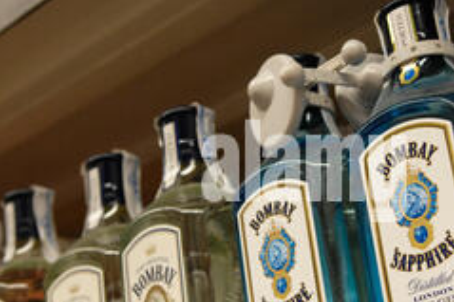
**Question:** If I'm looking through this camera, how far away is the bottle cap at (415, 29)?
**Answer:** 0.920 m

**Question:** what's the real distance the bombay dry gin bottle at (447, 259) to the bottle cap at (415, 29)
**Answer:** 0.146 m

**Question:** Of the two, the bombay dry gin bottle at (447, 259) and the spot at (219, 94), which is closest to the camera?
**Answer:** the bombay dry gin bottle at (447, 259)

